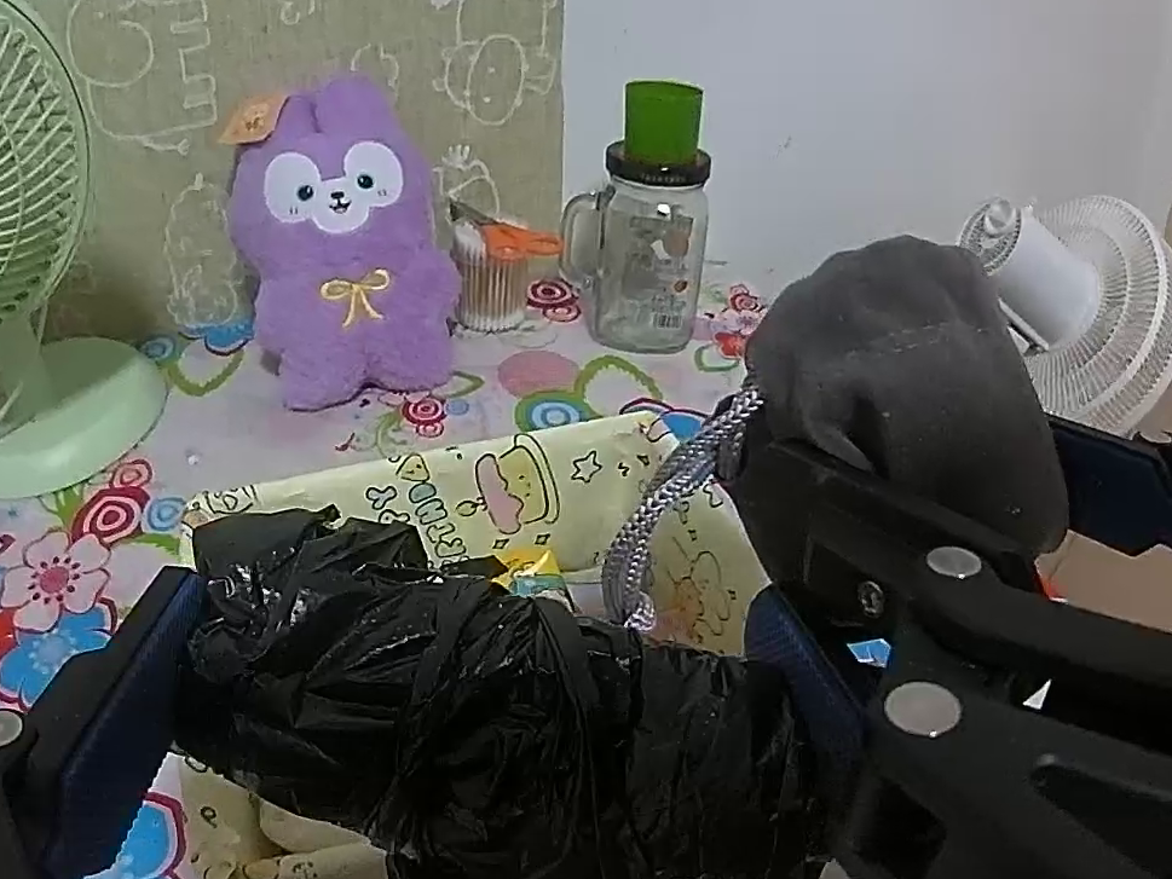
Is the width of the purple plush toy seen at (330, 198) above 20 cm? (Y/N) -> N
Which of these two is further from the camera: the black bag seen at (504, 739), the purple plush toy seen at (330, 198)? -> the purple plush toy
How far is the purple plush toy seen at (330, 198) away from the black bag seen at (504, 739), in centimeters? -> approx. 40.9 cm
